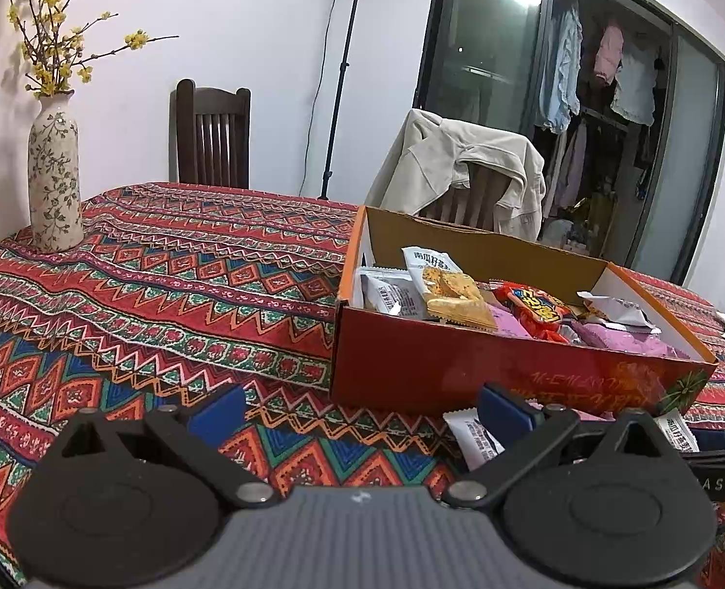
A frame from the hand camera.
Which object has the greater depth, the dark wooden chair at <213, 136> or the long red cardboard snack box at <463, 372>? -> Of the dark wooden chair at <213, 136> and the long red cardboard snack box at <463, 372>, the more distant from the viewpoint is the dark wooden chair.
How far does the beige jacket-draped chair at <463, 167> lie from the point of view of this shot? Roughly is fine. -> Relative to the camera, the beige jacket-draped chair at <463, 167> sits at a depth of 111 cm.
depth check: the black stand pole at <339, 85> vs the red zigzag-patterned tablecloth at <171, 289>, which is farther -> Of the black stand pole at <339, 85> and the red zigzag-patterned tablecloth at <171, 289>, the one farther from the camera is the black stand pole.
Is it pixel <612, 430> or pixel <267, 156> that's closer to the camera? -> Comparing pixel <612, 430> with pixel <267, 156>, the nearer to the camera is pixel <612, 430>.
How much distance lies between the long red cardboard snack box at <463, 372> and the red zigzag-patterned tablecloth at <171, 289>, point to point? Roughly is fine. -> The long red cardboard snack box at <463, 372> and the red zigzag-patterned tablecloth at <171, 289> are 26 cm apart.
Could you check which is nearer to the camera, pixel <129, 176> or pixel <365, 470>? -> The nearer to the camera, of pixel <129, 176> and pixel <365, 470>, is pixel <365, 470>.
